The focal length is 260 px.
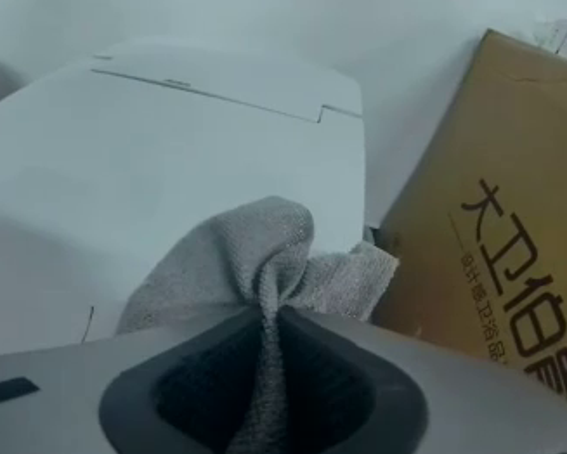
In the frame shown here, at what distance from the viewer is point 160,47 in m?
0.339

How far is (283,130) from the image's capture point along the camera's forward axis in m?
0.240

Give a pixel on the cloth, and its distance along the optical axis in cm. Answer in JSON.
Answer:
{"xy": [257, 262], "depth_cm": 12.2}

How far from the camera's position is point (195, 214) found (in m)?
0.163

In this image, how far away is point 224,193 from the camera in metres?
0.179

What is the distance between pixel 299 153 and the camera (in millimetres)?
223

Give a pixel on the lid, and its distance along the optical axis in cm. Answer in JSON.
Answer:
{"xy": [92, 189], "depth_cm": 15.5}

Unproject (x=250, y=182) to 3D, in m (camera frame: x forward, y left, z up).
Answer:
(0.190, 0.024, 0.032)

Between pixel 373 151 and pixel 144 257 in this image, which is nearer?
pixel 144 257

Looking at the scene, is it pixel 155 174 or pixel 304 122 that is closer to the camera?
pixel 155 174

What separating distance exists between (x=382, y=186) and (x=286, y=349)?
662mm

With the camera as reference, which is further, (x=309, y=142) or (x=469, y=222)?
(x=469, y=222)

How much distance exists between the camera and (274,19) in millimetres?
416

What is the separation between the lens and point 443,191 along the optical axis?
0.486m

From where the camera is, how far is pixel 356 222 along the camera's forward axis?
0.604 ft

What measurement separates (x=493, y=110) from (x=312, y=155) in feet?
1.224

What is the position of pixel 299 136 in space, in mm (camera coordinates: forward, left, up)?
(240, -16, 87)

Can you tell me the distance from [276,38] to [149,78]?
311 millimetres

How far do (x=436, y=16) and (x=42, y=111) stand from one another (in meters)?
0.646
